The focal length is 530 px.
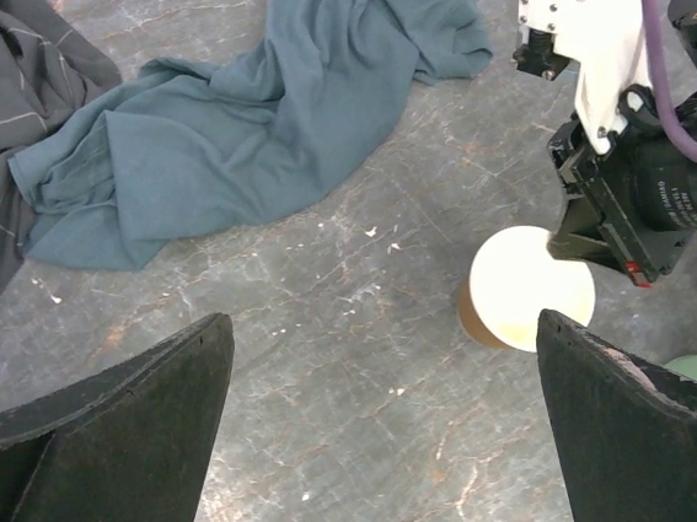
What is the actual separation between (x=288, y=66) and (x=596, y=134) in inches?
11.15

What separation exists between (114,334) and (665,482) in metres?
0.44

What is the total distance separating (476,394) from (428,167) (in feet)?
0.71

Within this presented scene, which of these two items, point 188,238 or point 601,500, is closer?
point 601,500

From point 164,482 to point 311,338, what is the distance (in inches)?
13.73

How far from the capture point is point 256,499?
414mm

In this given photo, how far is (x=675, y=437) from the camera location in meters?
0.07

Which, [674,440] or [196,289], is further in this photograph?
[196,289]

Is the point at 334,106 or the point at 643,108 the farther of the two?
the point at 334,106

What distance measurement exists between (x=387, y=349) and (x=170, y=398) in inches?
14.02

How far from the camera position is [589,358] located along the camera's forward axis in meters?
0.11

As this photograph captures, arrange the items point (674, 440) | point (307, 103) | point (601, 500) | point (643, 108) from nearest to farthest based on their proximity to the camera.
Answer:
point (674, 440) → point (601, 500) → point (643, 108) → point (307, 103)

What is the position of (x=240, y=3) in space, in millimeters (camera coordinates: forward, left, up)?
(551, 110, 265)

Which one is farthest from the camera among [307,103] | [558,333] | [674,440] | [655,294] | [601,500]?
[655,294]

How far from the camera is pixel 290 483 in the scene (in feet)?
1.37

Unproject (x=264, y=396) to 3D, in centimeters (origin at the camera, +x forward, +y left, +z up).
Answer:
(43.7, 6.7, -10.9)

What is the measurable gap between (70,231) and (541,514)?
0.45m

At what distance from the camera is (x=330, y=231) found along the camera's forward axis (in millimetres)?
483

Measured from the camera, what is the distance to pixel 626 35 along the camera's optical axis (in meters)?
0.24

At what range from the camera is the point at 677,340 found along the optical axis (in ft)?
1.55

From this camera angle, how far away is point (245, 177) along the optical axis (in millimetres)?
470

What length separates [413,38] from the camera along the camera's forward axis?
0.52 metres

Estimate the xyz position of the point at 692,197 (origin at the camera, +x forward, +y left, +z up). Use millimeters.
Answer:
(233, -159, 30)
